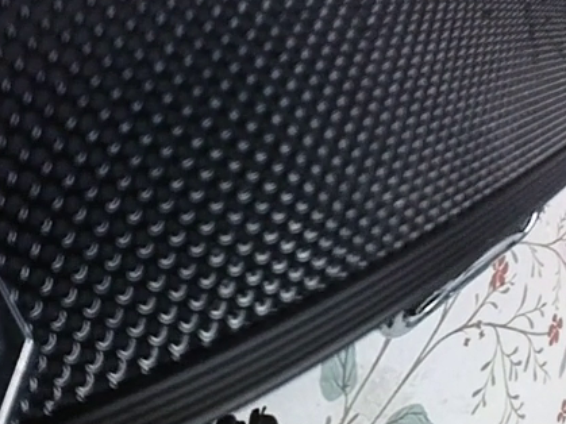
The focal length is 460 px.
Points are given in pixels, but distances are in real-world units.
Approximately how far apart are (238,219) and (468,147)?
0.122 ft

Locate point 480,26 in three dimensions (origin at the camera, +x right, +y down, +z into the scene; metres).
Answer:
(0.033, -0.030, 0.067)

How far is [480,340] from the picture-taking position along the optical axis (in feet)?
0.55

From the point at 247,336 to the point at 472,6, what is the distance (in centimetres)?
6.2

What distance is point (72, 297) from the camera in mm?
33

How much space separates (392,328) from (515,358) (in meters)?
0.09

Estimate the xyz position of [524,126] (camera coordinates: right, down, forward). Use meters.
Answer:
(0.042, -0.014, 0.072)

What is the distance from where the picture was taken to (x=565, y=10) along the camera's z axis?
0.09 meters

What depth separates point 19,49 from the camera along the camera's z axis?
3.1cm

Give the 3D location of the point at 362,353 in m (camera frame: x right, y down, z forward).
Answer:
(0.024, 0.042, 0.133)

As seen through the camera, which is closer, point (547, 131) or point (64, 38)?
point (64, 38)

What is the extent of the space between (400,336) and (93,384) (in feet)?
0.40

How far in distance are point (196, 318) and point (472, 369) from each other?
159mm

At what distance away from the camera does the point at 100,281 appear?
1.36 inches

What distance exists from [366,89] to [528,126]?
0.04 meters

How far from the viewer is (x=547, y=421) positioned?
0.689ft

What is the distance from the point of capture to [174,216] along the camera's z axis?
1.51 inches

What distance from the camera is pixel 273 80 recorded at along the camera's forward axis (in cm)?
4.4

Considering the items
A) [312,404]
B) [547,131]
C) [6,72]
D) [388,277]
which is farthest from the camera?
[312,404]

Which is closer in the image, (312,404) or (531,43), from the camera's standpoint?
(531,43)

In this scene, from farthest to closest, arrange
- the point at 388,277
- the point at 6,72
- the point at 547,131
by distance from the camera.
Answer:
the point at 547,131 → the point at 388,277 → the point at 6,72

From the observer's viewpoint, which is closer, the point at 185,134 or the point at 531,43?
the point at 185,134

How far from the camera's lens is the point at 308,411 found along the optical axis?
122mm
